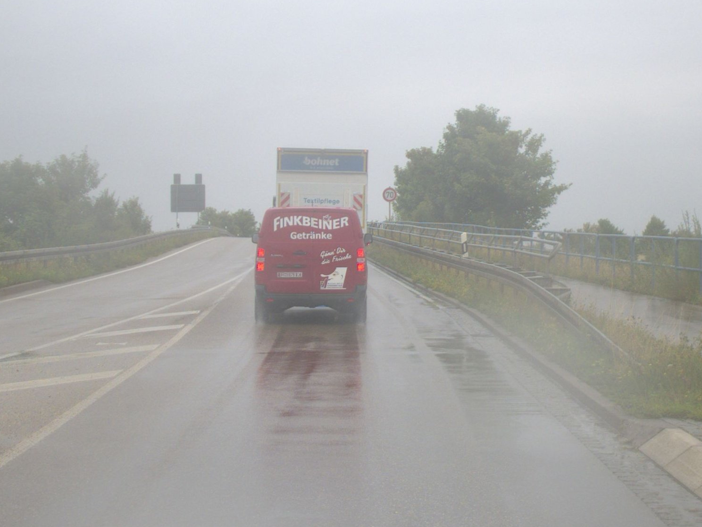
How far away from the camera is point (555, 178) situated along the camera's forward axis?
75181 mm

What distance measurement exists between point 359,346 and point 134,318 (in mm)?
4630

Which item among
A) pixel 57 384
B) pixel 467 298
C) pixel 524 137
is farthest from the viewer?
pixel 524 137

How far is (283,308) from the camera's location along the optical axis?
84.0ft

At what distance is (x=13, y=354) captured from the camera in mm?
20609

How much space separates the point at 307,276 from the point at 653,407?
1269 centimetres

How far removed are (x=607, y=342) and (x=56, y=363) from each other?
21.6ft

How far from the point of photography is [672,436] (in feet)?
38.4

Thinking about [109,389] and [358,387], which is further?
[358,387]

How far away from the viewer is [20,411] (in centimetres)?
1443

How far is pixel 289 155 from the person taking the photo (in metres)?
44.5

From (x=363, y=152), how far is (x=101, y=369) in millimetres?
26491

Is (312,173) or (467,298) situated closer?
(467,298)

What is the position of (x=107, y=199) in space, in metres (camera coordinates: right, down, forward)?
(-11.85, -3.12, 78.73)

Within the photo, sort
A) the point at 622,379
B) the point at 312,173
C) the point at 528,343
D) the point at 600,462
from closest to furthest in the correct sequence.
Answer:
the point at 600,462 → the point at 622,379 → the point at 528,343 → the point at 312,173

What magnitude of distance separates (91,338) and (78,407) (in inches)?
356

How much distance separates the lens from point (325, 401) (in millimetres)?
25569

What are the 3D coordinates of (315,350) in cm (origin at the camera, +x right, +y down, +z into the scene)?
(-56, 137, 2559)

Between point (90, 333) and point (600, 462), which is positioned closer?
point (600, 462)

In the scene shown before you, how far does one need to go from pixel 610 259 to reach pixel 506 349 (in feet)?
59.7

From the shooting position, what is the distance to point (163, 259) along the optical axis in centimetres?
5926

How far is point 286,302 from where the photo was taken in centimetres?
2546

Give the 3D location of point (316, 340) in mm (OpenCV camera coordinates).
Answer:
(-541, 1205, 25578)
